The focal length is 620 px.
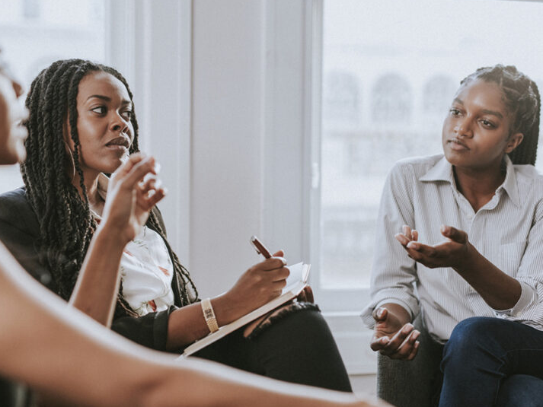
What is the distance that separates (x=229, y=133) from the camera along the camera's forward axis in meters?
2.20

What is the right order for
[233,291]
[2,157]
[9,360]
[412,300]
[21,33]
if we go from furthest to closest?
[21,33], [412,300], [233,291], [2,157], [9,360]

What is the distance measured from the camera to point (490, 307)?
1727 millimetres

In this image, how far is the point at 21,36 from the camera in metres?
2.16

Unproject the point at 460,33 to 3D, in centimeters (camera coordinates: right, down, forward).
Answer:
(75, -67, 247)

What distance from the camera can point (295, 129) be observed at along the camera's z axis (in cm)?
223

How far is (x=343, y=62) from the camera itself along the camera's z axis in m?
2.43

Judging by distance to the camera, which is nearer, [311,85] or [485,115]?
[485,115]

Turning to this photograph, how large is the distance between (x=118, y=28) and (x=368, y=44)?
95 centimetres

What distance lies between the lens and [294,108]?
222cm

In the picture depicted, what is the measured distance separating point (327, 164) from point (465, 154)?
28.5 inches

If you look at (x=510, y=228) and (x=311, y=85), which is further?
(x=311, y=85)

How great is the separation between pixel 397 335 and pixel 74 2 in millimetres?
1593

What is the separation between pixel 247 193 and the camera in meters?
2.22

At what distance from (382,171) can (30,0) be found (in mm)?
1435

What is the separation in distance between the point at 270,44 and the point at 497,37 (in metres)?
0.96

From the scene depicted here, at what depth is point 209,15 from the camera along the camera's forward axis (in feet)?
7.11

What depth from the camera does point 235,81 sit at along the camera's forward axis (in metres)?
2.19

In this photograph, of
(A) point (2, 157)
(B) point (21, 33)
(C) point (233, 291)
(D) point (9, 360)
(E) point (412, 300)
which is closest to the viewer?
(D) point (9, 360)

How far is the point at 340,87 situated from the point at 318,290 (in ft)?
2.63

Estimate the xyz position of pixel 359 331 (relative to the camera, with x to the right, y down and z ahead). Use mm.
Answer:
(331, 483, 2351)

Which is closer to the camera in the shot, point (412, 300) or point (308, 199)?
point (412, 300)

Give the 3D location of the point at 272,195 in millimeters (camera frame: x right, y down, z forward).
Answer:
(3, -30, 2211)
